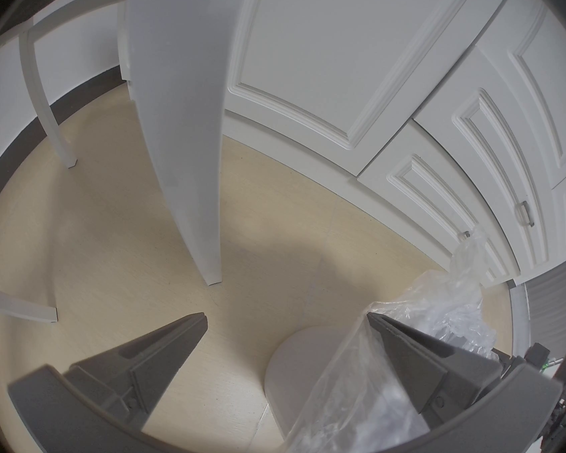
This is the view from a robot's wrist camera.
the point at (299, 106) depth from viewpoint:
309 mm
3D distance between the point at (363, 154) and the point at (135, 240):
479 mm
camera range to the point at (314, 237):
377 mm
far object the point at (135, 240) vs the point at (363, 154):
The point at (363, 154)
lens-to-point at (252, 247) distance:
322 mm
